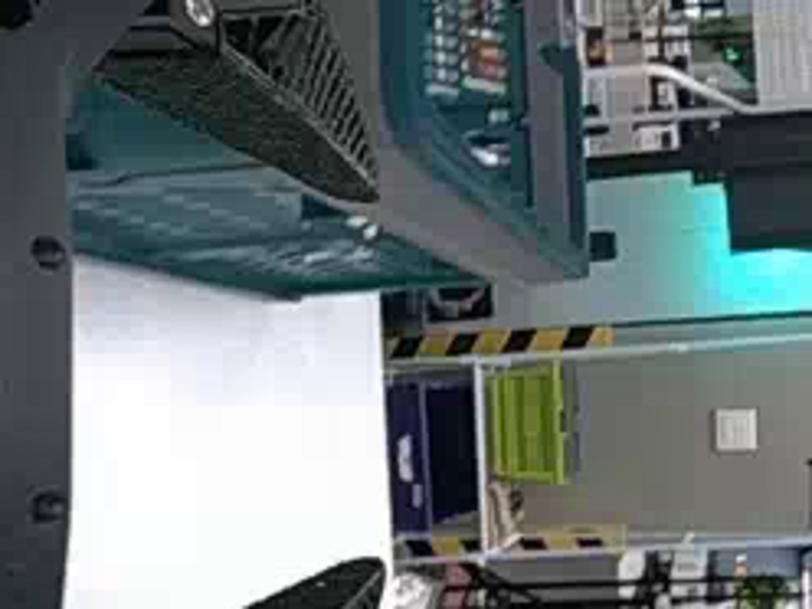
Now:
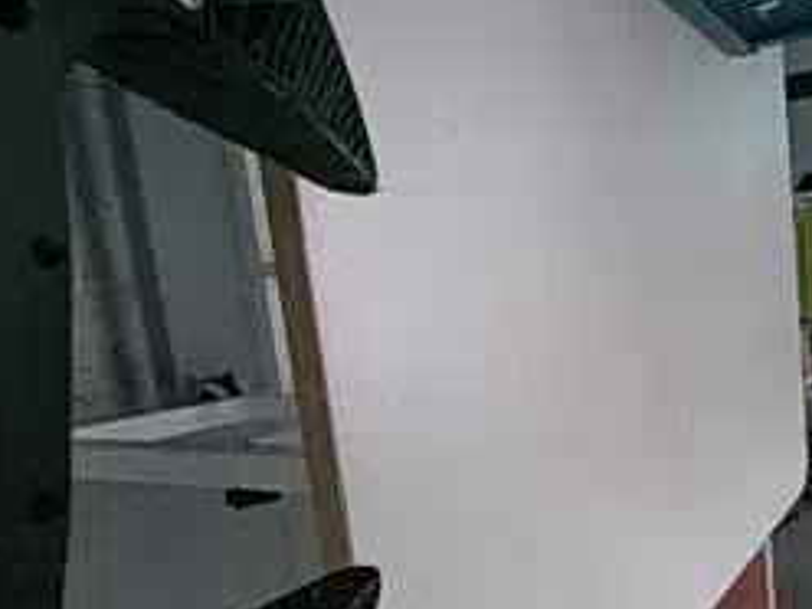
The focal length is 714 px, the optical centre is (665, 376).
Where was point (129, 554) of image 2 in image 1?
out of view
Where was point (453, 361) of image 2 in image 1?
out of view
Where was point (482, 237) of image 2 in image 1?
out of view
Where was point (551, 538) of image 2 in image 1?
out of view
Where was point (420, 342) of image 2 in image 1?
out of view
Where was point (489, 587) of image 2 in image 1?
out of view
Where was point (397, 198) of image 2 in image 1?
out of view
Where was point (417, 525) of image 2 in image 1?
out of view
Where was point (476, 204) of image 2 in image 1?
out of view
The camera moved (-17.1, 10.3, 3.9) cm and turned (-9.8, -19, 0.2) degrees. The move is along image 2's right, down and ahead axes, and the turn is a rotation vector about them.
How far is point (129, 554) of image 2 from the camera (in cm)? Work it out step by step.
Match in image 1: out of view, so can't triangulate
Depth by eye ≈ 89.3 cm
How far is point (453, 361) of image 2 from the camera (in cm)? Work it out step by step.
Match in image 1: out of view, so can't triangulate
Depth by eye ≈ 26.4 cm
